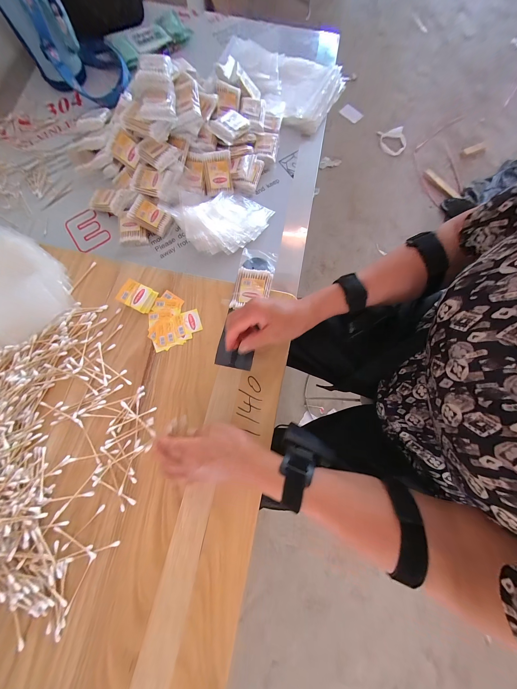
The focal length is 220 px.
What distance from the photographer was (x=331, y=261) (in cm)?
97.5

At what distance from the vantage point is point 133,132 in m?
0.425

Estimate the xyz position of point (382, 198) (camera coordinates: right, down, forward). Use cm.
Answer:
(59.6, -70.1, 106.1)

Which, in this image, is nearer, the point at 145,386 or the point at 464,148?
the point at 145,386

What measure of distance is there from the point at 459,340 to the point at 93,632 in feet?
1.720

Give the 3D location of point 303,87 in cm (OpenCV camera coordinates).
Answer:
(11.3, -65.3, 56.0)

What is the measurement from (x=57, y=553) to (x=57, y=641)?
0.307ft

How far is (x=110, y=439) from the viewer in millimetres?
320

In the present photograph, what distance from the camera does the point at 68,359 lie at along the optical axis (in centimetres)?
34.7

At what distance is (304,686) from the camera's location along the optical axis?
0.675 meters

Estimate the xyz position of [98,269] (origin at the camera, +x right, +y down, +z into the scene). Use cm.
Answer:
(-28.5, -13.3, 39.1)

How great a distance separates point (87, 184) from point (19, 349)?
15.26 inches

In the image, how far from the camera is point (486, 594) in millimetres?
161

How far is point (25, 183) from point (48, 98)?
25.1 centimetres

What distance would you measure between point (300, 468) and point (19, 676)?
16.90 inches

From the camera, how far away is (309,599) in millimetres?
727

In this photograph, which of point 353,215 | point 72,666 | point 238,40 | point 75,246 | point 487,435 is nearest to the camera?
point 487,435

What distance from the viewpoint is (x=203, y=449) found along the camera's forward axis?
0.857ft

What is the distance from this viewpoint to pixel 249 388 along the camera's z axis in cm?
34.6

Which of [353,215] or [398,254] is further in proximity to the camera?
[353,215]

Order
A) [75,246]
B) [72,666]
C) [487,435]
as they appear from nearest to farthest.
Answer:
[487,435]
[72,666]
[75,246]

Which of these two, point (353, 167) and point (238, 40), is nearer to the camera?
point (238, 40)

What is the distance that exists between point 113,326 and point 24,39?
668 mm
